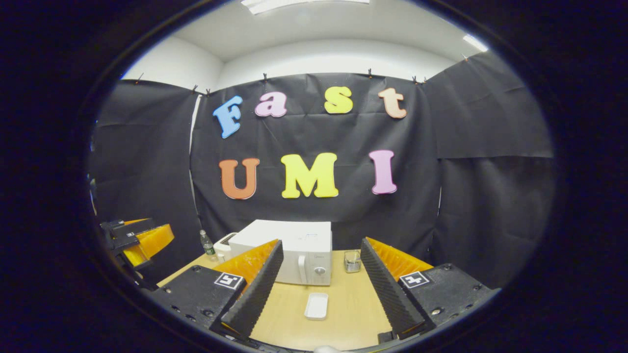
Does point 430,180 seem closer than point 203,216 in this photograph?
Yes

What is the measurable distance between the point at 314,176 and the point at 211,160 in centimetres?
80.9

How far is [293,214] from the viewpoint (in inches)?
40.31

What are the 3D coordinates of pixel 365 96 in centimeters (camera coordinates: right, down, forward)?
(34.6, -70.0, 95.3)

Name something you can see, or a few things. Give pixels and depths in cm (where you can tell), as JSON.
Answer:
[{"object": "oven", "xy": [289, 250], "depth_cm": 49.9}, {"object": "tray", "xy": [317, 306]}, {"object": "door handle", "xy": [302, 269], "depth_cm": 48.2}]

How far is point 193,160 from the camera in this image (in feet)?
3.08

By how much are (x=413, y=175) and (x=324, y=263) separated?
85.0cm

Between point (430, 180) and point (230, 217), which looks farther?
point (230, 217)

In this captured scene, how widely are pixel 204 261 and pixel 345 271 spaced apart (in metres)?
0.79

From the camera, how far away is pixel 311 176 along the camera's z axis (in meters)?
1.02

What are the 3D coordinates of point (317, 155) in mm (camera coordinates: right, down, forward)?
(-4, -186, 1010)

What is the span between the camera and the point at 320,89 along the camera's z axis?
0.96 metres

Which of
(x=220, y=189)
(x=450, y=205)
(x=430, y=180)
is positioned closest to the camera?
(x=450, y=205)

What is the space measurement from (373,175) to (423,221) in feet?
1.84

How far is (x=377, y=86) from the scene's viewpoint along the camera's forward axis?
93.7cm

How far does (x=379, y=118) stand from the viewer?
3.098 feet

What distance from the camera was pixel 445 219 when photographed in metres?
0.80

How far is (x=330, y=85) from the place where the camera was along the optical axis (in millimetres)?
956
